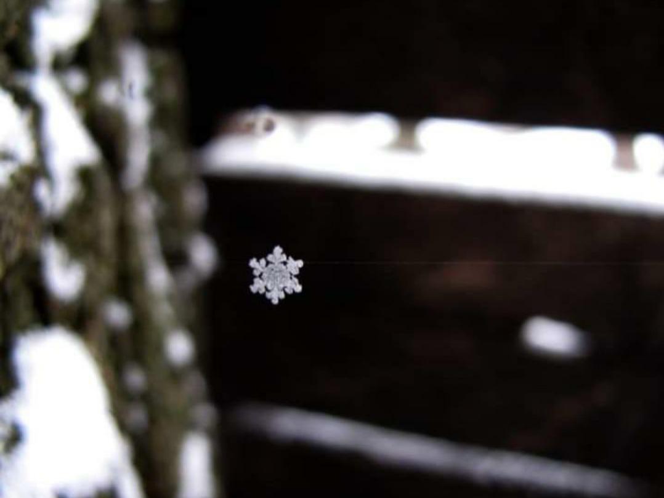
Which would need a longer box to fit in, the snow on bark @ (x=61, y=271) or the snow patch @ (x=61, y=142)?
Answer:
snow patch
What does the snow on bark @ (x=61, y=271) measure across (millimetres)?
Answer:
13
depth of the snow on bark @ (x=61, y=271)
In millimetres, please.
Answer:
351
